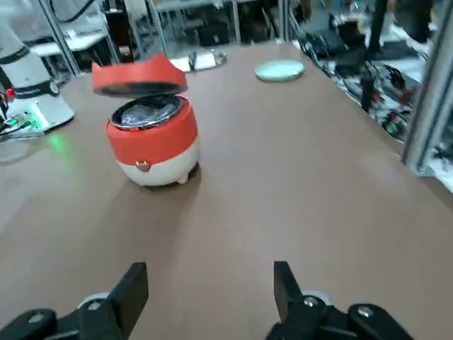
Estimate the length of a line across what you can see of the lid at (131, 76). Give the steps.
Real size: about 16.0 cm
Endpoints: (93, 79), (183, 73)
Apparent size = sqrt((183 - 93)^2 + (79 - 73)^2) = 90 px
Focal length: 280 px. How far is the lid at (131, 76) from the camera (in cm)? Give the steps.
Distance from the camera = focal length * real size / apparent size = 280 * 16.0 / 90 = 49.8 cm
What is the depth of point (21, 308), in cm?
41.2
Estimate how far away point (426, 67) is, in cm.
44.6
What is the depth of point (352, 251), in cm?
41.1
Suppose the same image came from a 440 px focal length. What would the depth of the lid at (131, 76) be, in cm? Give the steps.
Distance from the camera = focal length * real size / apparent size = 440 * 16.0 / 90 = 78.2 cm
